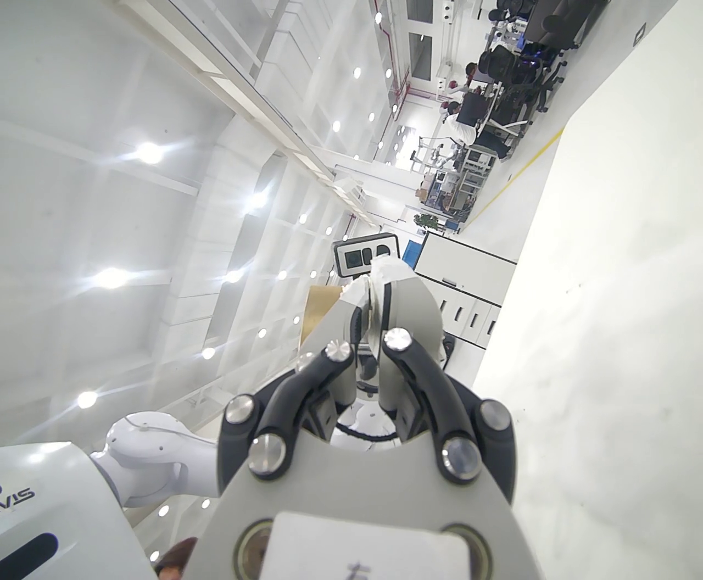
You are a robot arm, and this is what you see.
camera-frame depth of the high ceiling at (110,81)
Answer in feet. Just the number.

6.6

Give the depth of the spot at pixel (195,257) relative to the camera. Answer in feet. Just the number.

11.2

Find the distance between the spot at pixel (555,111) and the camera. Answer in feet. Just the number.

10.0

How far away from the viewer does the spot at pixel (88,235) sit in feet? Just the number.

7.8

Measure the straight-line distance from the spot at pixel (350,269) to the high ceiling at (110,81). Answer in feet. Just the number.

10.5

